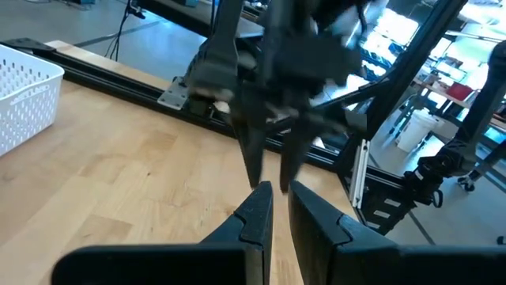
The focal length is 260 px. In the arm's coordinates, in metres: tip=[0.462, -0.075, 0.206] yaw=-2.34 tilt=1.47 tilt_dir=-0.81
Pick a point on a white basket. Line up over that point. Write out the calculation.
White basket: pixel (30, 76)
Going straight down, the gripper lands: below the picture
Offset right in the picture: about -0.307 m
Offset up in the picture: about 0.278 m
Picture right, in the arm's axes = (cos(yaw), sin(yaw)) = (cos(-2.34), sin(-2.34)) = (-0.696, -0.718)
Picture up, in the arm's axes = (-sin(yaw), cos(yaw)) = (0.718, -0.696)
Move = offset right * picture right + offset up * picture up = -0.307 * (-0.696, -0.718) + 0.278 * (0.718, -0.696) = (0.413, 0.027) m
Goal = tip + move = (0.462, -0.075) + (0.413, 0.027) = (0.875, -0.048) m
Length of the move = sqrt(0.413^2 + 0.027^2) = 0.414 m
Already lined up (within 0.02 m)? 0.414 >= 0.02, so no
